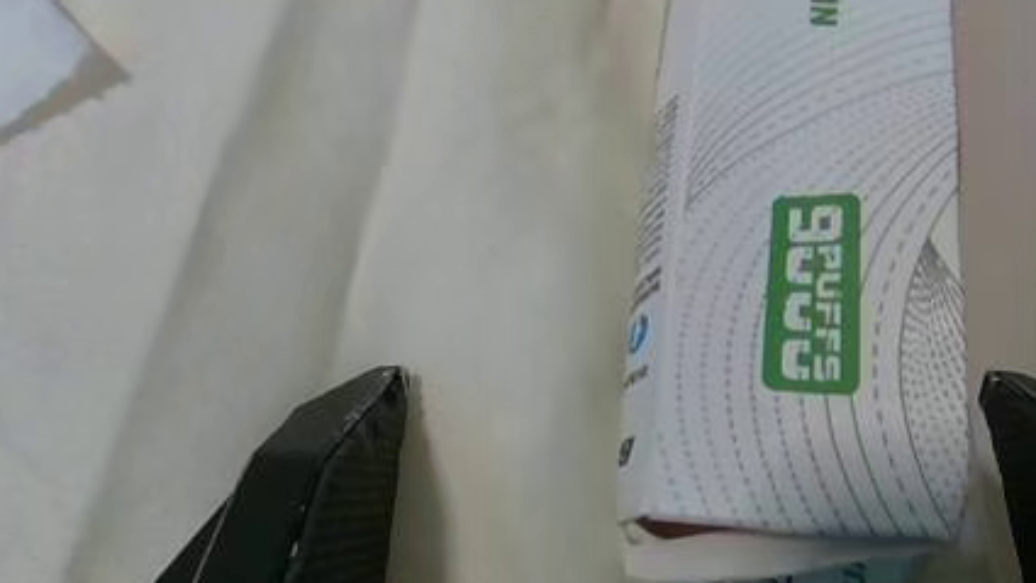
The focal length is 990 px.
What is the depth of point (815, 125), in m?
0.111
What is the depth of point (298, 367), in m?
0.113
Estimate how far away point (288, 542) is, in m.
0.074
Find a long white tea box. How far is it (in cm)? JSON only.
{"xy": [812, 184], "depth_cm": 10.6}
